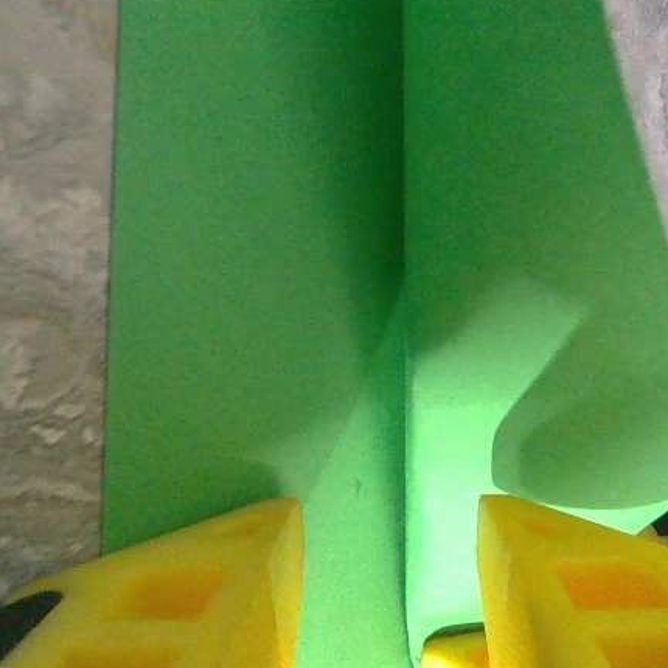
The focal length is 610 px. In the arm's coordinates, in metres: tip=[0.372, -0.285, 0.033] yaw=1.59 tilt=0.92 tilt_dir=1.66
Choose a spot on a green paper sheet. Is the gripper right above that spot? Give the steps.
Green paper sheet: at (365, 114)
Going straight down, the gripper lands at: (314, 489)
Offset right in the image ≈ 0.013 m
Offset up in the image ≈ 0.060 m
Image right, in the arm's axes = (cos(yaw), sin(yaw)) = (cos(1.59), sin(1.59)) = (-0.019, 1.000)
Image up, in the arm's axes = (-sin(yaw), cos(yaw)) = (-1.000, -0.019)
Move = offset right × image right + offset up × image up = 0.013 × (-0.019, 1.000) + 0.060 × (-1.000, -0.019) = (-0.060, 0.012) m
New position = tip + move = (0.372, -0.285) + (-0.060, 0.012) = (0.312, -0.273) m
Distance to move = √((-0.060)² + 0.012²) = 0.061 m
Lined up (within 0.02 m)? 0.061 ≥ 0.02, so no
